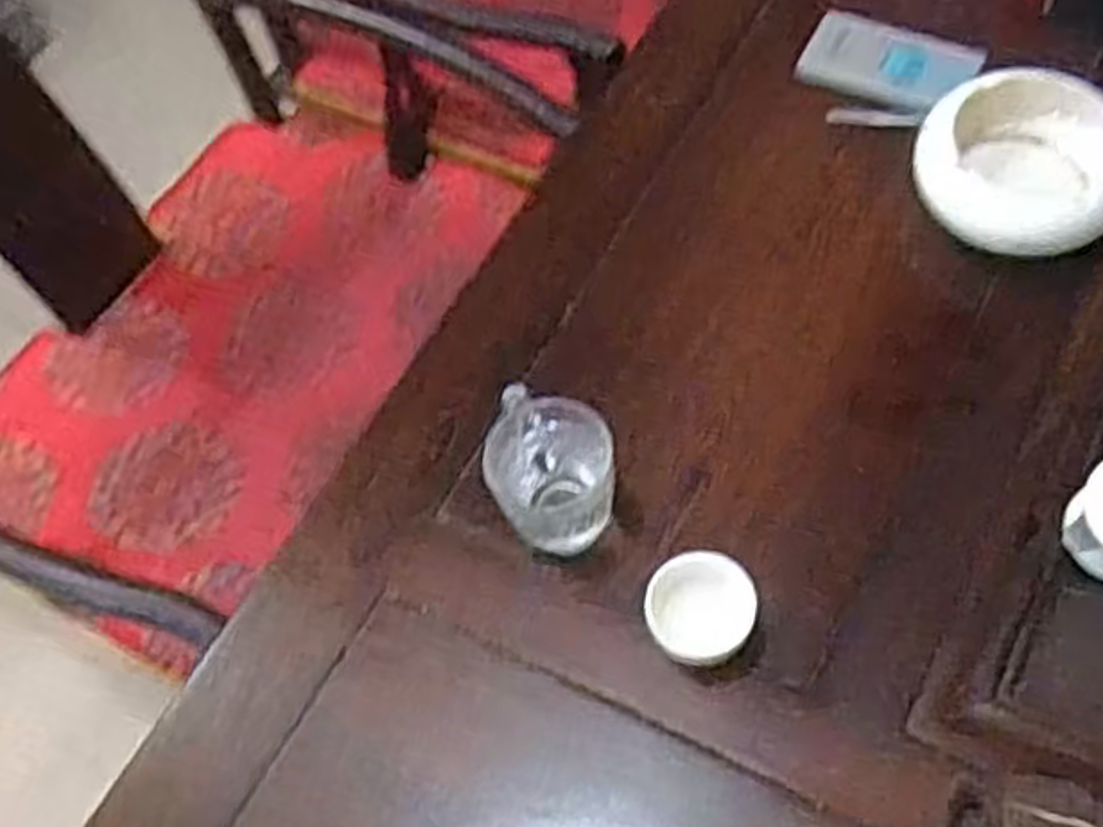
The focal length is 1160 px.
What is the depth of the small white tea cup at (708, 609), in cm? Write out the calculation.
Edges: (700, 549), (700, 668)
Actual size ≈ 7.1 cm
Apparent size = 668 − 549 = 119 px
Depth = focal length × actual size ÷ apparent size = 1160 × 7.1 ÷ 119 = 69.2 cm
